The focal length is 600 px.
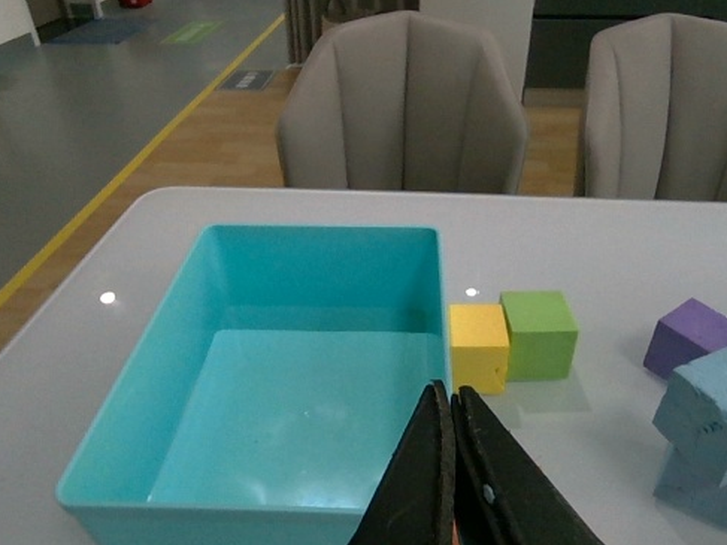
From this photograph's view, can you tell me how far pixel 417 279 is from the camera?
626mm

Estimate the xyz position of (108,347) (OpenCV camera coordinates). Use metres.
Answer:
(-0.263, 0.077, 0.625)

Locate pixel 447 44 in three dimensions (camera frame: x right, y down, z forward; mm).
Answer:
(134, -365, 950)

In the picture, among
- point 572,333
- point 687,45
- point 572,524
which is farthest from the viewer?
point 687,45

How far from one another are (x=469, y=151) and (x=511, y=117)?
0.086m

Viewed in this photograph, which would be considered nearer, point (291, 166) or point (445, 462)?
point (445, 462)

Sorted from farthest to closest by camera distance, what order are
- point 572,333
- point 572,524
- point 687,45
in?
point 687,45 > point 572,333 > point 572,524

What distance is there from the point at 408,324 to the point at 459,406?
0.542 meters

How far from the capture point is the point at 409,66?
973mm

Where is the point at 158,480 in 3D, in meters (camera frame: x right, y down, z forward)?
(-0.162, 0.165, 0.477)

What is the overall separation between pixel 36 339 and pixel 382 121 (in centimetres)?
61.1

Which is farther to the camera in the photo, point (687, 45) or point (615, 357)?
point (687, 45)

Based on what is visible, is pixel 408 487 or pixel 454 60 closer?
pixel 408 487

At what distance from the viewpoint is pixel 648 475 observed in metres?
0.467

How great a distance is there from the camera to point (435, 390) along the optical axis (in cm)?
9.6

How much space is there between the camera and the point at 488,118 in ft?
3.131

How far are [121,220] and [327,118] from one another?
1.178ft

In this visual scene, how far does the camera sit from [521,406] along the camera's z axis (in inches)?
20.97

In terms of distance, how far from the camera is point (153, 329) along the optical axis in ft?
1.592

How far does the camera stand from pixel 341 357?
0.595 m

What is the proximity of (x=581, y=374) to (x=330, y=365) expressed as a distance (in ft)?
0.799

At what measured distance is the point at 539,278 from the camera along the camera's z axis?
70.1cm

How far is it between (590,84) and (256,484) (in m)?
0.825
